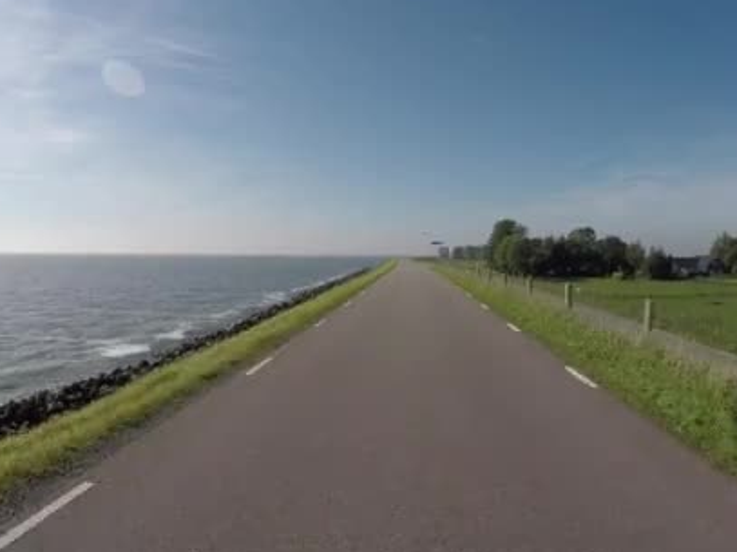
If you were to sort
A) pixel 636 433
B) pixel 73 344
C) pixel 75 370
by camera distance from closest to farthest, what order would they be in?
pixel 636 433
pixel 75 370
pixel 73 344

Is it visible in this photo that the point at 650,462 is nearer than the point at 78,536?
No

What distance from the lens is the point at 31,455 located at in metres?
5.88

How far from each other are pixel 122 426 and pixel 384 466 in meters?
3.64

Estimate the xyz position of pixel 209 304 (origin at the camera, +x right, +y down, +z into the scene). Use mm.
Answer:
(-13004, 2397, 46042)

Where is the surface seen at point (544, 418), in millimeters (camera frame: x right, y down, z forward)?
(2294, 1870, 7303)

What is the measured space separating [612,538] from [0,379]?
66.4ft

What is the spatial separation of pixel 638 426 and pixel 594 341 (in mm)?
5893

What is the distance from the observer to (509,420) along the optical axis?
7216 mm

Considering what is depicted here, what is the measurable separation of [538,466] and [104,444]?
15.7 ft

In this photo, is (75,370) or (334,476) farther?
(75,370)

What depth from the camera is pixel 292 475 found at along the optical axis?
5.32m

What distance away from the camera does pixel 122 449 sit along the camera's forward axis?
625 centimetres

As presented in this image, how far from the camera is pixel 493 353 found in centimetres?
1253

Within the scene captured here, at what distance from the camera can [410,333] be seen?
16.1 meters

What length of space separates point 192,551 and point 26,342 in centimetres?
2652

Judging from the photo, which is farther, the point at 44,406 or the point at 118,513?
the point at 44,406

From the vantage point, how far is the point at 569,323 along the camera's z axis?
51.1ft

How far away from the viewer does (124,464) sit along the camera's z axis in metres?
5.75

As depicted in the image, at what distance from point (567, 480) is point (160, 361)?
13969mm

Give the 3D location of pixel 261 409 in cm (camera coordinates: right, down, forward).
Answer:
(-149, 188, 790)

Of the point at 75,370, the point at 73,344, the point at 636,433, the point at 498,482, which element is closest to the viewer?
the point at 498,482

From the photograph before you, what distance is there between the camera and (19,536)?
164 inches
